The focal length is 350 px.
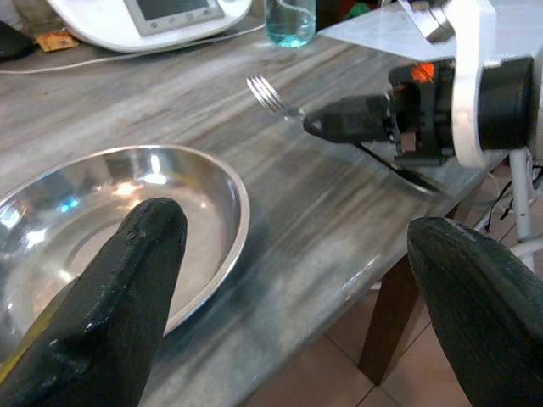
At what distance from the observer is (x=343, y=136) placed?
23.6 centimetres

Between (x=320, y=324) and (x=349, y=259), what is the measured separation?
46 millimetres

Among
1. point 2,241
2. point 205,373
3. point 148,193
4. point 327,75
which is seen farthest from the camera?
point 327,75

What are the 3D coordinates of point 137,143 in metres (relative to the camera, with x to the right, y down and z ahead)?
(-0.126, -0.054, 0.316)

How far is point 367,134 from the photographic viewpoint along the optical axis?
0.222 metres

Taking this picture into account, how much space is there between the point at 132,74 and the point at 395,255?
39.5 cm

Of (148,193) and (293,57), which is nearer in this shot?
(148,193)

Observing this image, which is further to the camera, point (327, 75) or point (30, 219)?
point (327, 75)

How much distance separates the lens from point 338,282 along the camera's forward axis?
0.661 ft

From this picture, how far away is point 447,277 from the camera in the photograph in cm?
8.0

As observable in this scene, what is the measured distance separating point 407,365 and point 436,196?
2.368 ft

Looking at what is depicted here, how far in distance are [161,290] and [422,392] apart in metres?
0.889

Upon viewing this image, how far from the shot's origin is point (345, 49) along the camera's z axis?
466 millimetres

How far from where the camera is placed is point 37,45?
1.726ft

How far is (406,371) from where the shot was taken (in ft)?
2.656

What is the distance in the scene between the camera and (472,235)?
0.263 ft

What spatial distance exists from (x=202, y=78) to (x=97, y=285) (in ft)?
1.301

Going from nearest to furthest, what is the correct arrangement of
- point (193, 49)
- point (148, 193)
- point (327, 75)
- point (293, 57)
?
point (148, 193), point (327, 75), point (293, 57), point (193, 49)

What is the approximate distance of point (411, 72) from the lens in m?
0.186

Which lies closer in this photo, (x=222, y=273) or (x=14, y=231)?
(x=222, y=273)

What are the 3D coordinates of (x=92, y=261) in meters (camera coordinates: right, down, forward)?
(-0.036, 0.012, 0.068)

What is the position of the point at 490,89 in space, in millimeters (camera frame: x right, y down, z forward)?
(101, -53, 160)
